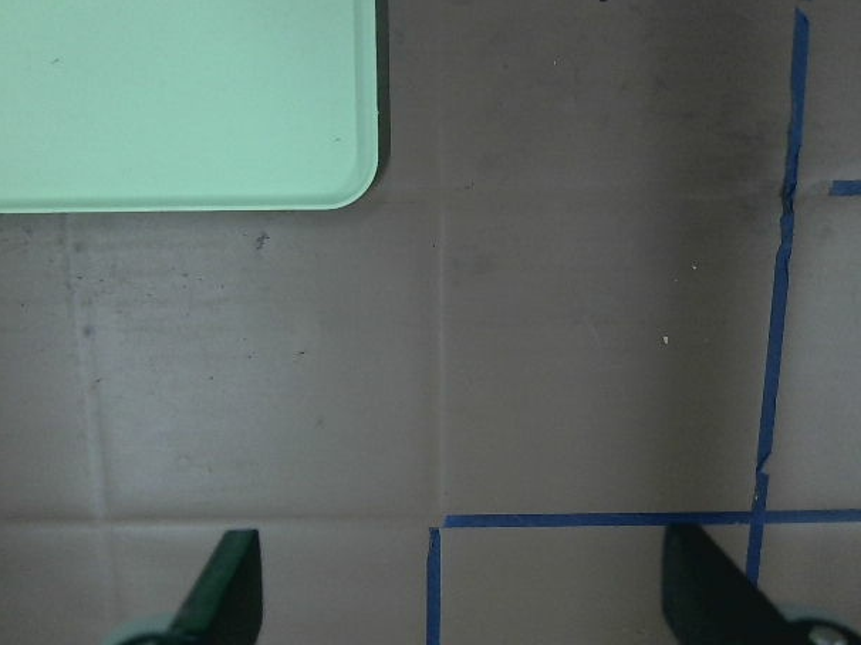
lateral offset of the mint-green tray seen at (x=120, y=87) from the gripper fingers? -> Left by 20.0 centimeters.
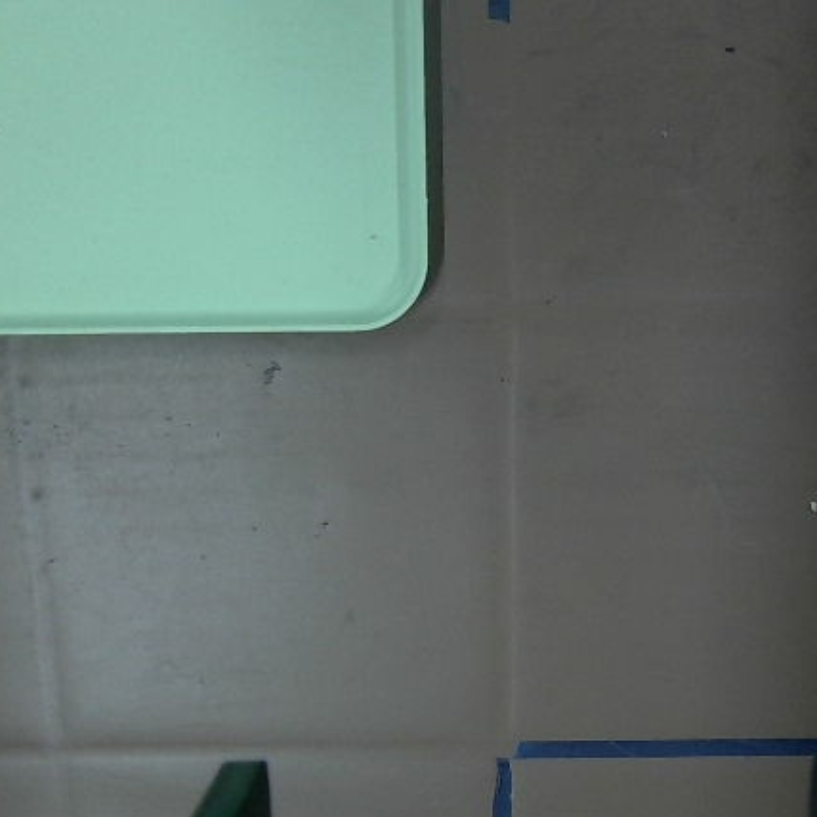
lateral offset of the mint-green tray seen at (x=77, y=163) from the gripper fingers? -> Left by 20.1 centimeters.
